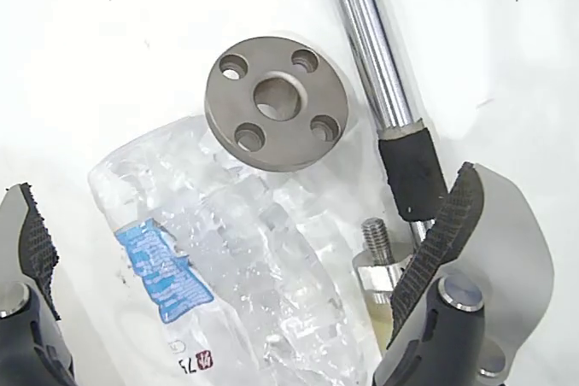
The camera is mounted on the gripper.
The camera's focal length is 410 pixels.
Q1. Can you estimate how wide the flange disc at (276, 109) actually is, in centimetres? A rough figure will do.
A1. roughly 6 centimetres

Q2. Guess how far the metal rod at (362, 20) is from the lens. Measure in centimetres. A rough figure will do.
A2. It's about 15 centimetres away.

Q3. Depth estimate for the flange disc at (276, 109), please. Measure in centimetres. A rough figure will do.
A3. Somewhere near 16 centimetres.

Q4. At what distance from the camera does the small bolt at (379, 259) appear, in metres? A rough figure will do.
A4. Maybe 0.16 metres.

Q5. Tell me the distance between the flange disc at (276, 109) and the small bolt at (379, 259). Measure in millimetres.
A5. Close to 72 millimetres.

